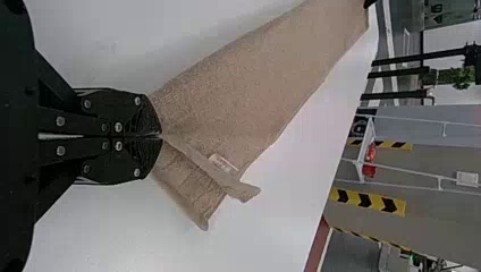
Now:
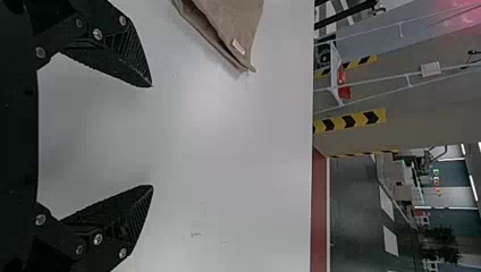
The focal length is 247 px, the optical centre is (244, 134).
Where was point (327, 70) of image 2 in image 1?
[358, 142]
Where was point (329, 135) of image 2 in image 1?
[340, 206]
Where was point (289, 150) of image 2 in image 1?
[289, 237]
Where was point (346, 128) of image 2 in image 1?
[359, 206]
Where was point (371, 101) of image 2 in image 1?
[394, 189]
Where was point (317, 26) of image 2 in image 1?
[360, 98]
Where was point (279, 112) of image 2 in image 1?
[292, 196]
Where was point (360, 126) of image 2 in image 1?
[374, 209]
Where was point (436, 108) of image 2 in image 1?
[463, 223]
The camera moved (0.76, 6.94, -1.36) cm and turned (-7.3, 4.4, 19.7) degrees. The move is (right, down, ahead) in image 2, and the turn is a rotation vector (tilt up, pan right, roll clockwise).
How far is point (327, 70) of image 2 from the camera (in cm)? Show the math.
Match in image 1: (358, 142)
Lens distortion: small
Without the rotation = (358, 142) rotated by (7.3, -4.4, -19.7) degrees = (328, 76)
Parallax in y = 76 − 70 = 6 px, too small to triangulate
Estimated depth ≈ 266.3 cm
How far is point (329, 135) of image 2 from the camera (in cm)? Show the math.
Match in image 1: (340, 206)
Lens distortion: small
Without the rotation = (340, 206) rotated by (7.3, -4.4, -19.7) degrees = (330, 141)
Parallax in y = 141 − 135 = 6 px, too small to triangulate
Estimated depth ≈ 253.5 cm
